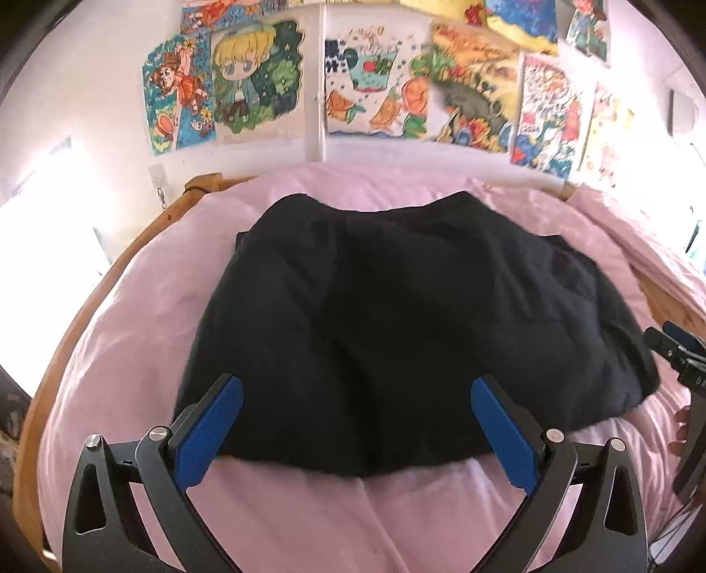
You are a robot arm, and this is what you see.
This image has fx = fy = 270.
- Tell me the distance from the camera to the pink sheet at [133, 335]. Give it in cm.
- roughly 20.1 centimeters
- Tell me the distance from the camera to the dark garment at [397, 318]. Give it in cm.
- roughly 17.9 centimeters
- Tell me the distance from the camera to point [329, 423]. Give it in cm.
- roughly 14.6 centimeters
